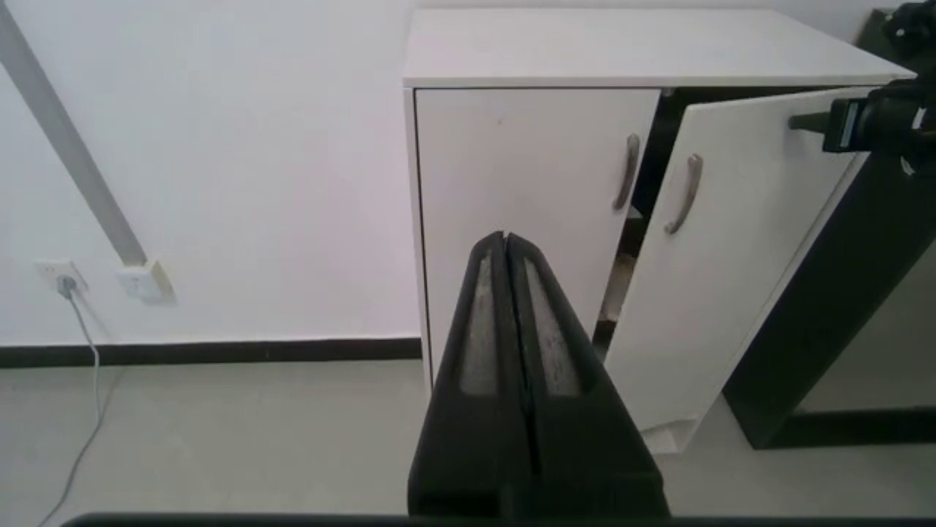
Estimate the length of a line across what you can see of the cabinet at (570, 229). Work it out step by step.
True size ≈ 45.0 cm
Endpoints: (414, 229), (819, 229)
Apparent size = 819 − 414 = 405 px
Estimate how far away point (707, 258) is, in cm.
54.6
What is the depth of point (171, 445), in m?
0.869
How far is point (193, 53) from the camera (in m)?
0.608
